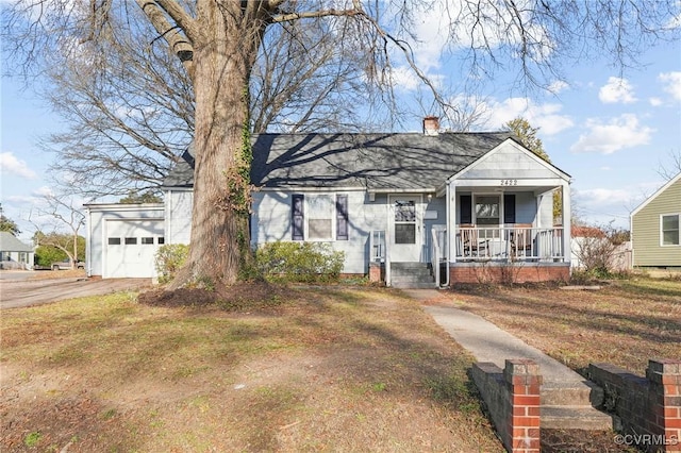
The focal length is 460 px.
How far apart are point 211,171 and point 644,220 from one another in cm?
2331

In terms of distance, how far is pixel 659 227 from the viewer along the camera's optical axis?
22.9m

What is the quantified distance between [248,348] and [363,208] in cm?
956

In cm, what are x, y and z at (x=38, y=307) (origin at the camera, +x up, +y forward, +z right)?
(-159, 898, -588)

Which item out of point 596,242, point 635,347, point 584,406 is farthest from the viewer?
point 596,242

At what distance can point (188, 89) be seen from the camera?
932 inches

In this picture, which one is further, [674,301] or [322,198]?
[322,198]

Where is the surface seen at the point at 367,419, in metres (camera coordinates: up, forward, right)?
(-1.60, 3.81, 0.22)

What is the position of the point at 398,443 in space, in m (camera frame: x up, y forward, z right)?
(-1.67, 3.54, 0.45)

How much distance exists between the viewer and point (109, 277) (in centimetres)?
1784

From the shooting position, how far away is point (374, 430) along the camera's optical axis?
3.70 meters

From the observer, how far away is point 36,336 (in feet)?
20.8

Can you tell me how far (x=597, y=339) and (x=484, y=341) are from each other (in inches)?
62.4

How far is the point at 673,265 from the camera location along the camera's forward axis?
72.3 ft

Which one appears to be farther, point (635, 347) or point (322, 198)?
point (322, 198)

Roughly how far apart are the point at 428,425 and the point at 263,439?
133 centimetres

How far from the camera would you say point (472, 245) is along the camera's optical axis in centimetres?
1399

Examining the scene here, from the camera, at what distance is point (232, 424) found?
384 cm

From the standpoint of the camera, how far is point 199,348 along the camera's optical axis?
557cm

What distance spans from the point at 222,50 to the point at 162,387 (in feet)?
23.3

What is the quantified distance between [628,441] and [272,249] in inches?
430

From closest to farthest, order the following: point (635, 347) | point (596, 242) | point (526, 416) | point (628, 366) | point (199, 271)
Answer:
point (526, 416)
point (628, 366)
point (635, 347)
point (199, 271)
point (596, 242)

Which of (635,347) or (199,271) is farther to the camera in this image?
(199,271)
